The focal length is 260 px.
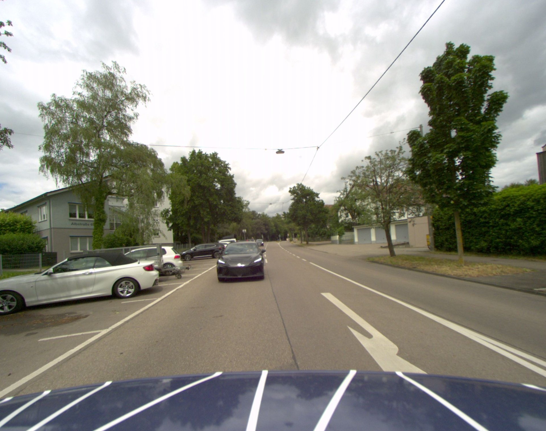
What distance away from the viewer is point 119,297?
732cm

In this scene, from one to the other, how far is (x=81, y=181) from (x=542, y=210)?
27.1 meters

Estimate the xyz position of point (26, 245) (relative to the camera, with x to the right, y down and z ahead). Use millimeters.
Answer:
(-19403, 2414, 19805)

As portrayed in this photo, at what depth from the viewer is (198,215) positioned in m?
37.7

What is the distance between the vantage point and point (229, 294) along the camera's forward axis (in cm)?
796

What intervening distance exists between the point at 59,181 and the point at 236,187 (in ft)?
69.9

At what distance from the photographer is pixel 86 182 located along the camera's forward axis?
2065 centimetres

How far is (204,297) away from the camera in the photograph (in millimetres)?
7698

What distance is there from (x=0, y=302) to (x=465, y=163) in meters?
14.3

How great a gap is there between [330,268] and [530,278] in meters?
7.38

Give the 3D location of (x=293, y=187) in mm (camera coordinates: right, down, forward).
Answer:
(3405, -4551, 43959)

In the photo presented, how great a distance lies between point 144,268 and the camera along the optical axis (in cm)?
774

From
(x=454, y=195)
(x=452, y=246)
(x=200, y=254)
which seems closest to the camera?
(x=454, y=195)

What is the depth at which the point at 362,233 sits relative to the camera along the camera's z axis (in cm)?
3535

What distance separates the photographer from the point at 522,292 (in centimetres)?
665

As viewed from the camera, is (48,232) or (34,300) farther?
(48,232)

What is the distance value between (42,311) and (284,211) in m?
39.8

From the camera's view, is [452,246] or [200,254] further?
[200,254]

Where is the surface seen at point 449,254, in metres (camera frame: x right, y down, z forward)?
(10.40, 2.34, 15.49)

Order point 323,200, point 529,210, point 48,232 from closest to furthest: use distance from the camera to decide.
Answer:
point 529,210, point 48,232, point 323,200

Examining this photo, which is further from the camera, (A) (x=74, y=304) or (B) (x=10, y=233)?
(B) (x=10, y=233)

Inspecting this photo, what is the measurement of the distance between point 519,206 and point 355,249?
1497cm

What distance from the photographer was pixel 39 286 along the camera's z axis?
6.51 m
